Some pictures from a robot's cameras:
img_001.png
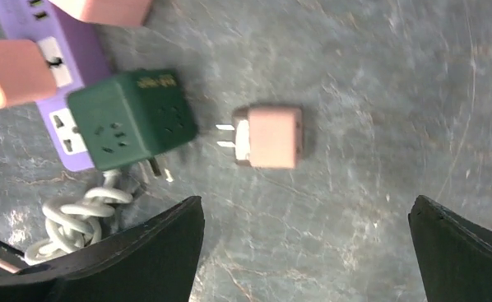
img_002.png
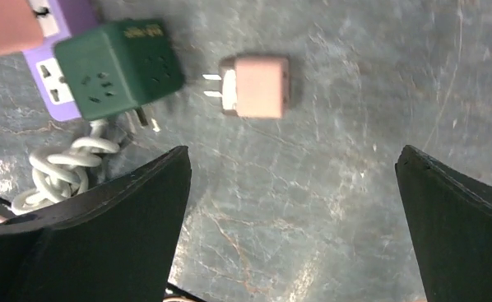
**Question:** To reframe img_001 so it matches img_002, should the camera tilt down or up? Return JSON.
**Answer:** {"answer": "down"}

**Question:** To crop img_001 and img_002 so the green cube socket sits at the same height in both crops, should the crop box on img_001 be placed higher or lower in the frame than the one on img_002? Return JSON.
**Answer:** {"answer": "lower"}

